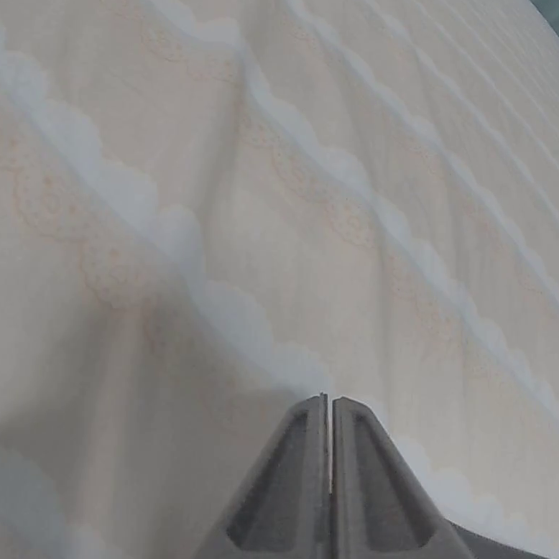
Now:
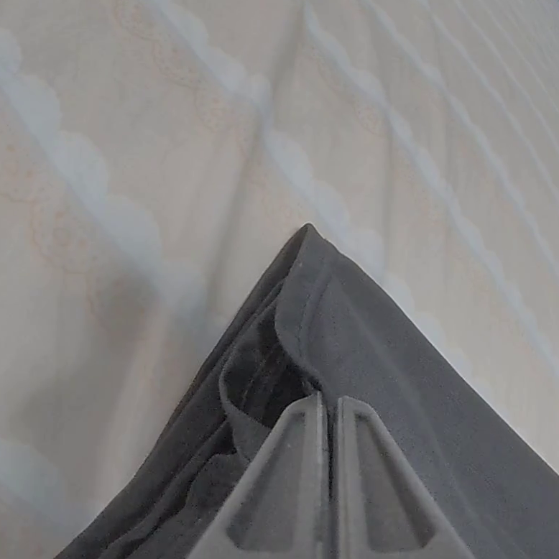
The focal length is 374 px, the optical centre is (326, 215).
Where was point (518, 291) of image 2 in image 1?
[546, 384]
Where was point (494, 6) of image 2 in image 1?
[478, 24]
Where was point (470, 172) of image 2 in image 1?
[481, 252]
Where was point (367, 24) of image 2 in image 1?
[336, 76]
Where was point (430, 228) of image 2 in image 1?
[441, 353]
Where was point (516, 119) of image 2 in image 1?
[521, 161]
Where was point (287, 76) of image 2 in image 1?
[226, 183]
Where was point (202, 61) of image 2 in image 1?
[95, 187]
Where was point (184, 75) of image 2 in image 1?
[67, 217]
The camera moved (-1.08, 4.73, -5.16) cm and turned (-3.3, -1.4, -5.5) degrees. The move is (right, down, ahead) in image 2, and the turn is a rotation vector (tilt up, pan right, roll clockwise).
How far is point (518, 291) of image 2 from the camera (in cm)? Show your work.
Same point in image 1: (546, 384)
Lens distortion: too large to triangulate
Depth ≈ 24.3 cm
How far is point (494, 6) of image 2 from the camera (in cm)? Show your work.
Same point in image 1: (478, 24)
Lens distortion: too large to triangulate
Depth ≈ 43.2 cm
